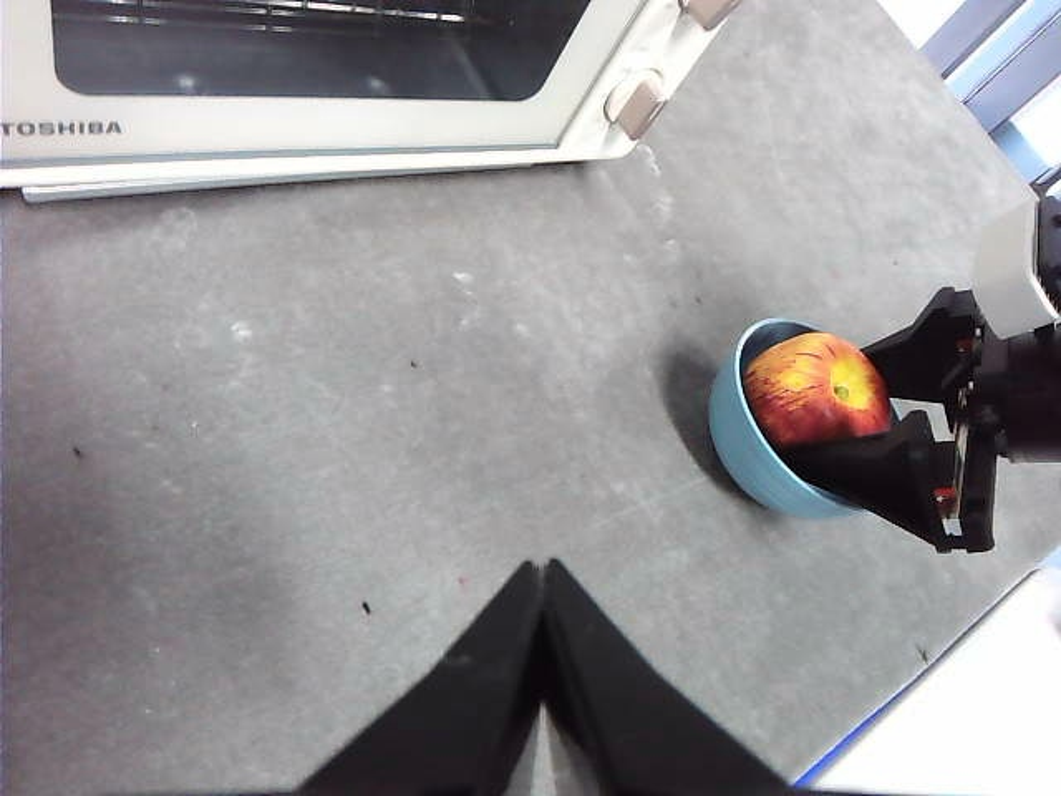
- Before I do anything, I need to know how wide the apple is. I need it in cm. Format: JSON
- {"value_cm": 7.0}
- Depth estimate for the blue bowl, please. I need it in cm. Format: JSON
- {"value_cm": 39.0}
